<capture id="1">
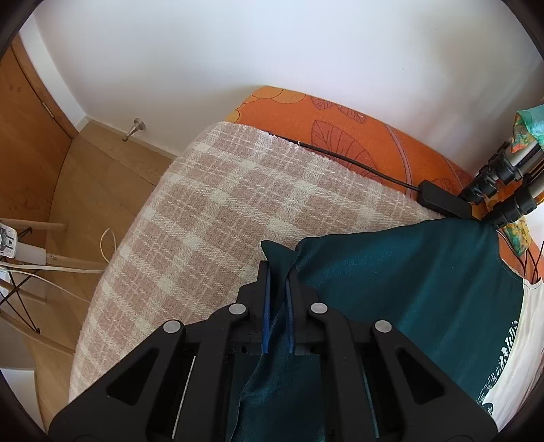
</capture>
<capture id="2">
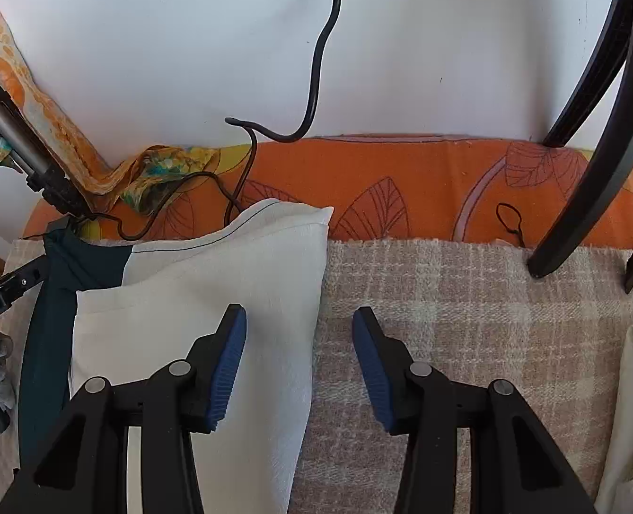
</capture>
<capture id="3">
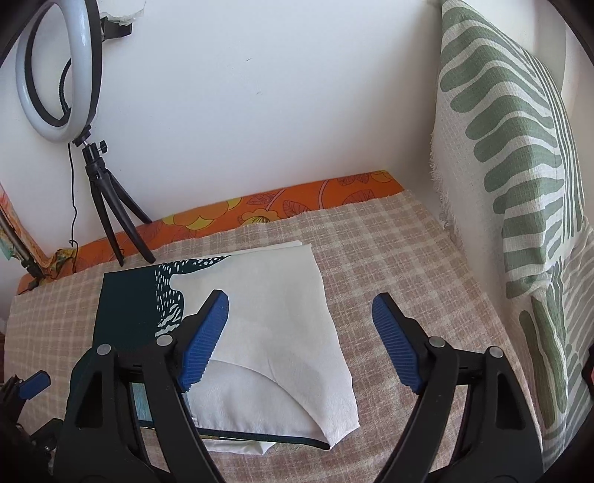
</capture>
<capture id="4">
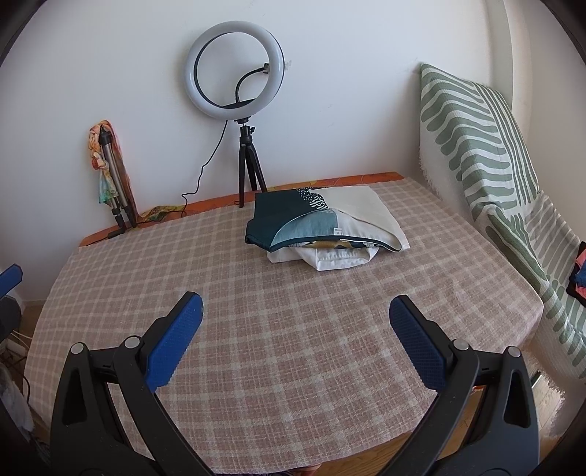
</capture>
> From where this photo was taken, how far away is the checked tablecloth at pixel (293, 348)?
0.276 meters
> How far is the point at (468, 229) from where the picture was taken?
0.429 meters
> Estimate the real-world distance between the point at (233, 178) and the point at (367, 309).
0.494 meters
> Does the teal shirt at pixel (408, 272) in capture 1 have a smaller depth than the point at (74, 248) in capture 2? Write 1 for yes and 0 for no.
1
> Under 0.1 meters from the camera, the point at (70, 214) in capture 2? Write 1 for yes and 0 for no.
0
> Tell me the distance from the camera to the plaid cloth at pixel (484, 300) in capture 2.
0.119 meters
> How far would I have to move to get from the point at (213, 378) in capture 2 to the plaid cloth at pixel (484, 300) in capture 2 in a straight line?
0.116 meters
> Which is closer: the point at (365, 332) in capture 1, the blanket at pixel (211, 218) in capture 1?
the point at (365, 332) in capture 1
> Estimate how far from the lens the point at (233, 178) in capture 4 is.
0.618 meters
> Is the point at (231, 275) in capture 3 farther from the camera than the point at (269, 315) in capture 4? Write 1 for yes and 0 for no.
0
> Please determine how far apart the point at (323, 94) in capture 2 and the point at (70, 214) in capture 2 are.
0.279 meters
